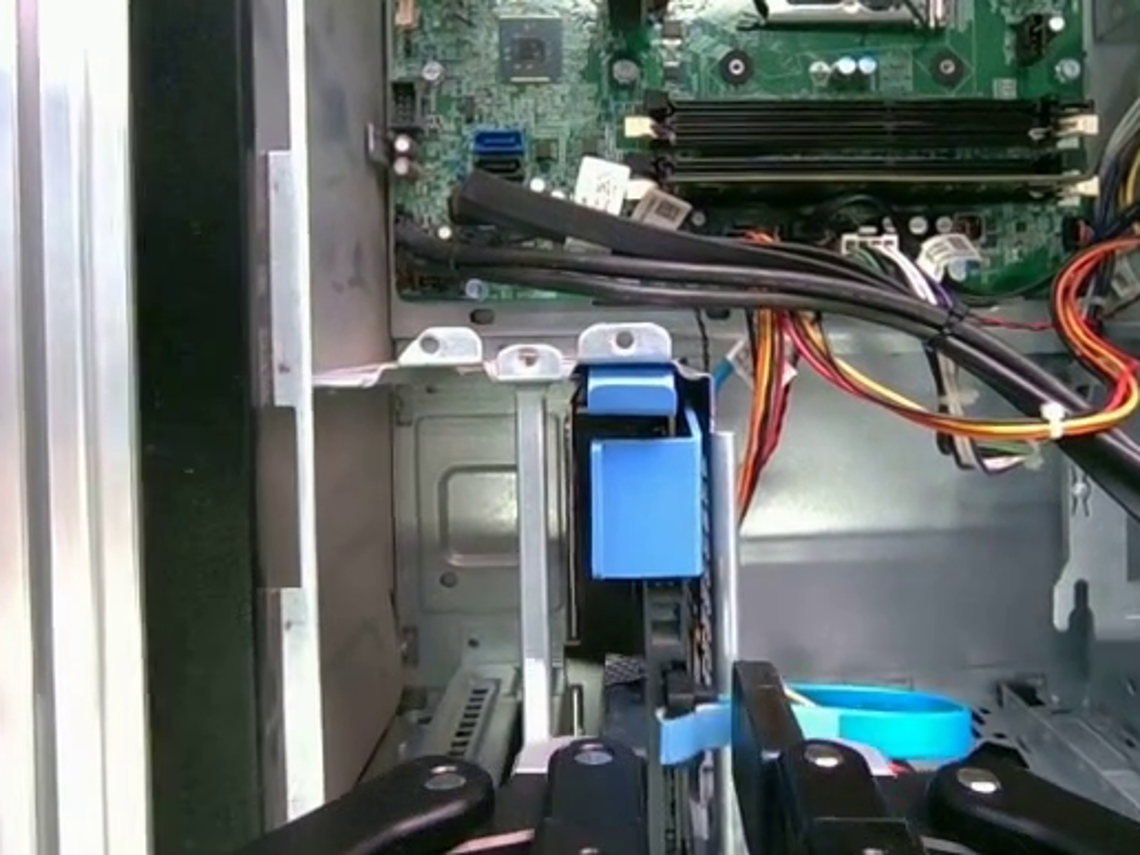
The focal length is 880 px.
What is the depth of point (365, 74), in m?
0.277
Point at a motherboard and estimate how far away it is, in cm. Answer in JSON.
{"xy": [796, 25], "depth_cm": 30.3}
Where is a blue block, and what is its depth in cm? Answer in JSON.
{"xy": [648, 482], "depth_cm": 16.4}
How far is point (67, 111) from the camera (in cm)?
31.2
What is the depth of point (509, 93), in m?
0.301
